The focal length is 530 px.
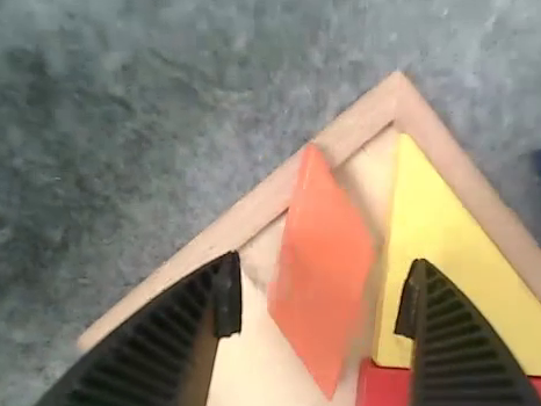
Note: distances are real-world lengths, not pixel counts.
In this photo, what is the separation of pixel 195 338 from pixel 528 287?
107 millimetres

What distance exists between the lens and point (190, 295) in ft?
0.366

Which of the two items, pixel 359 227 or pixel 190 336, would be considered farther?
pixel 359 227

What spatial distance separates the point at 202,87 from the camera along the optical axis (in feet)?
0.509

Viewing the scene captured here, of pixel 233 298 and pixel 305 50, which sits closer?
pixel 233 298

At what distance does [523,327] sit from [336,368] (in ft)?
0.185

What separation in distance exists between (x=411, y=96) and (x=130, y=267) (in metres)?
0.097

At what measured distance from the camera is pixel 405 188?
0.501ft

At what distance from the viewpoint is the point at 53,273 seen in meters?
0.159

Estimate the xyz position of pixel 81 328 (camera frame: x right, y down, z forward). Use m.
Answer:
(-0.057, 0.038, 0.161)

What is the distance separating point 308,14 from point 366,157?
46mm

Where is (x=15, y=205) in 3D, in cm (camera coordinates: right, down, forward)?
(-7.5, 0.1, 15.7)

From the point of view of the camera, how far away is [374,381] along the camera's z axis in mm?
157

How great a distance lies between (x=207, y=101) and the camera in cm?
15.6

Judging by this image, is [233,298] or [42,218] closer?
[233,298]

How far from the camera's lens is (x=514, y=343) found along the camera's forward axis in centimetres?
15.8

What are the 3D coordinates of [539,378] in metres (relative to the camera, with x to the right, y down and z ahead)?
(0.080, 0.052, 0.160)

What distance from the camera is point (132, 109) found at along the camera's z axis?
0.155 meters

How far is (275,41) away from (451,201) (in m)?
0.070

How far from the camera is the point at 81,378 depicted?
0.086 m

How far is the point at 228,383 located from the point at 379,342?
4.7 centimetres
